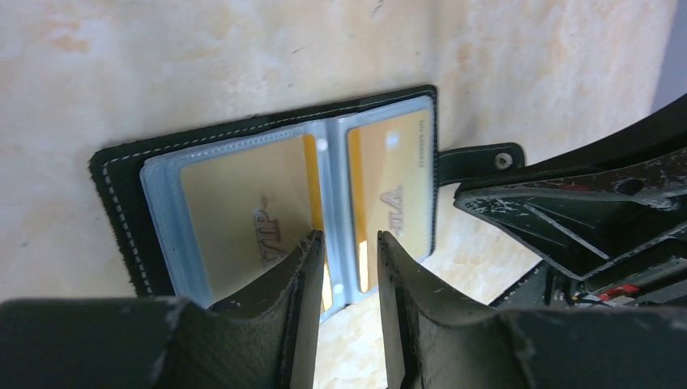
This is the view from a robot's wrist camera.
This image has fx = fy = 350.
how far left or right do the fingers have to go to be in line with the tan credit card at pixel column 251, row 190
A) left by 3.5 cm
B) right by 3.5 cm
A
